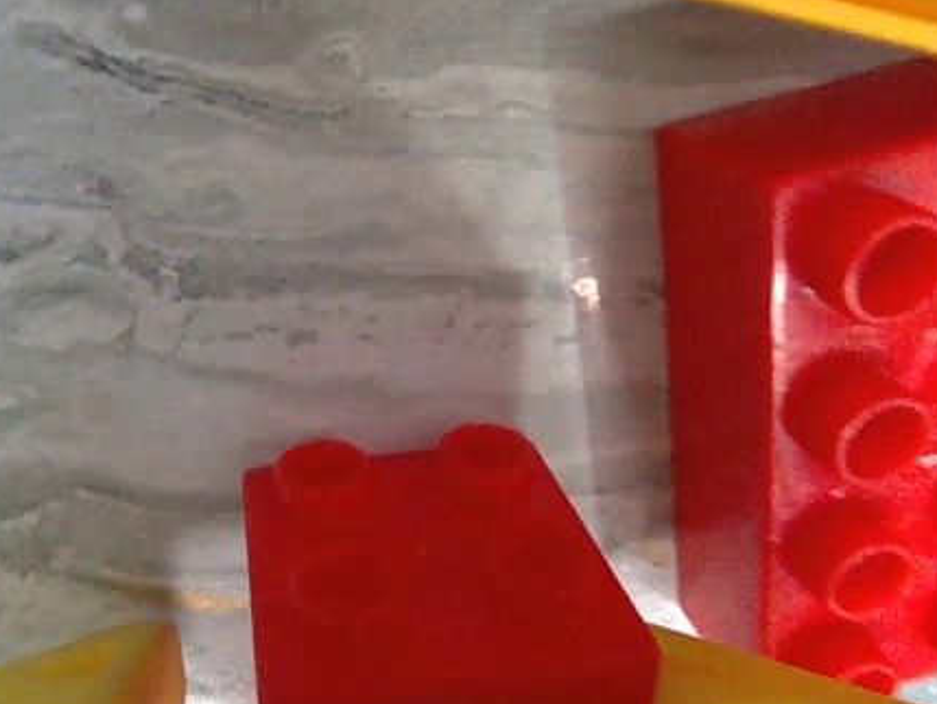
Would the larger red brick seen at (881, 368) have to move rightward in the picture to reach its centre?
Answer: no
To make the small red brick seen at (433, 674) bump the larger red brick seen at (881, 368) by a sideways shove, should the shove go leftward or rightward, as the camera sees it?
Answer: rightward
